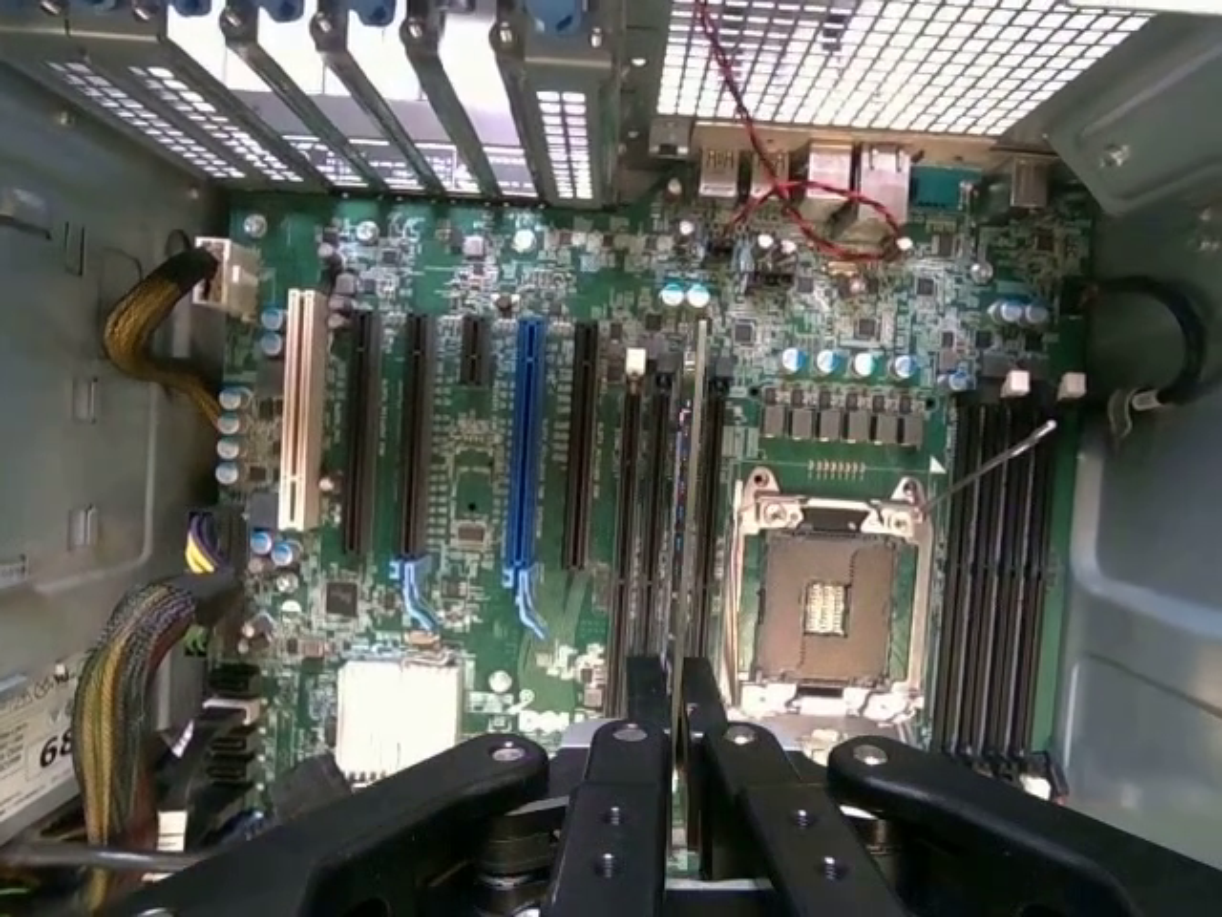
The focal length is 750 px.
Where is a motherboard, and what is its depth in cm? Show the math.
Position in the image: (537, 447)
Edges: (223, 492), (1072, 456)
Size in pixels = √((1072 − 223)² + (492 − 456)²) = 850 px
Physical size ≈ 32.0 cm
Depth = focal length × physical size / size in pixels = 750 × 32.0 / 850 = 28.2 cm
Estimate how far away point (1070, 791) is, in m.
0.275
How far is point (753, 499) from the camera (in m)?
0.281
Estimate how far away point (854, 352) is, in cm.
28.0
